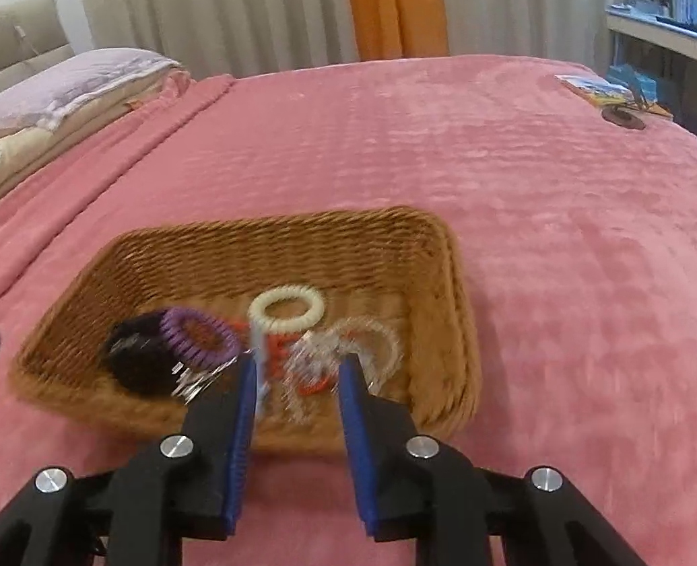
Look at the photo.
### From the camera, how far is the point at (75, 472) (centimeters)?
about 21.1 cm

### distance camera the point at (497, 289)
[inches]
about 12.2 in

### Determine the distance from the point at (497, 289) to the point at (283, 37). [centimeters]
about 182.0 cm

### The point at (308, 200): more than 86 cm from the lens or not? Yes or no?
no

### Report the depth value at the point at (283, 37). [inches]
about 65.7 in

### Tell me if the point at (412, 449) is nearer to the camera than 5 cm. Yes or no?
no

